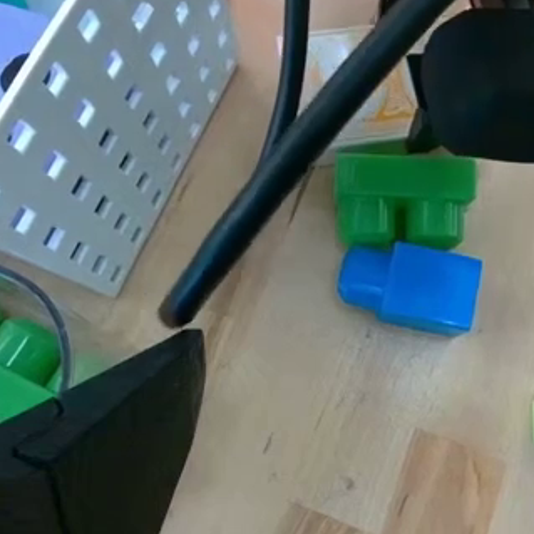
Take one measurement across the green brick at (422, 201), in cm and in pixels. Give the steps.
Actual span ~ 6.0 cm
Edges: (338, 198), (470, 203)
Span in the image = sqrt((470 - 338)**2 + (203 - 198)**2) = 132 px
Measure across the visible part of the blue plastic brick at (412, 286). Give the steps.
Actual span ~ 5.9 cm
Edges: (340, 271), (476, 300)
Span in the image = sqrt((476 - 340)**2 + (300 - 271)**2) = 139 px
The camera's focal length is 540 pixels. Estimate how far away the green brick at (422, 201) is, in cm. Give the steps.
Depth = focal length * actual span / span in the image = 540 * 6.0 / 132 = 24.5 cm
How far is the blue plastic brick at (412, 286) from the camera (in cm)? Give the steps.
Depth = focal length * actual span / span in the image = 540 * 5.9 / 139 = 22.9 cm
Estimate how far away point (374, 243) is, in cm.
24.7
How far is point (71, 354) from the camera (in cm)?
24.6
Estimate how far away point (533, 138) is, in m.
0.17
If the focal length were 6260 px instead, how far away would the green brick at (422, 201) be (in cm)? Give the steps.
Depth = focal length * actual span / span in the image = 6260 * 6.0 / 132 = 284.5 cm
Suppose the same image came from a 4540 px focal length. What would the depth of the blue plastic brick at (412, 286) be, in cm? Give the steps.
Depth = focal length * actual span / span in the image = 4540 * 5.9 / 139 = 192.7 cm
